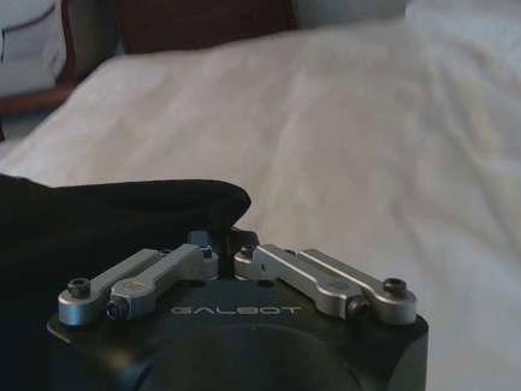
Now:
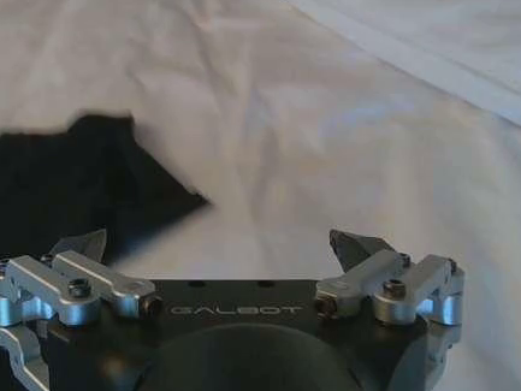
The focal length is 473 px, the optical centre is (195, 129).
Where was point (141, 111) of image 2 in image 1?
[419, 273]
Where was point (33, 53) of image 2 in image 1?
[266, 145]
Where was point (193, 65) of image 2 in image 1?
[481, 221]
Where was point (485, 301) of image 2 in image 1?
out of view
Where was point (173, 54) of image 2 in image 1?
[448, 196]
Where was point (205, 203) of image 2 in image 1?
out of view
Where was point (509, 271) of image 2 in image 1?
out of view
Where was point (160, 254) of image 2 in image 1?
out of view
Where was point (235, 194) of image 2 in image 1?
out of view
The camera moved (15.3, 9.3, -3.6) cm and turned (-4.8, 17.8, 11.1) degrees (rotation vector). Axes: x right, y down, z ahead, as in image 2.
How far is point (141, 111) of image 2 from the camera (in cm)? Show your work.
Same point in image 1: (419, 273)
Lens distortion: small
With the camera's turn undone = (419, 273) rotated by (4.8, -17.8, -11.1) degrees = (273, 192)
Parallax in x = 273 - 141 = 132 px
Pixels from centre = 273 - 195 = 78 px
Depth = (focal length * move right - pixels from centre * move ahead) / parallax = (473 * 15.3 - 78 * (-3.6)) / 132 = (7236.9 - (-280.8)) / 132 = 7517.7 / 132 = 57.0 cm
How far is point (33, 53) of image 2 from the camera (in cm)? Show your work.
Same point in image 1: (266, 145)
Lens distortion: small
With the camera's turn undone = (266, 145) rotated by (4.8, -17.8, -11.1) degrees = (117, 106)
Parallax in x = 117 - 33 = 84 px
Pixels from centre = 117 - 195 = -78 px
Depth = (focal length * move right - pixels from centre * move ahead) / parallax = (473 * 15.3 - (-78) * (-3.6)) / 84 = (7236.9 - 280.8) / 84 = 6956.1 / 84 = 82.8 cm
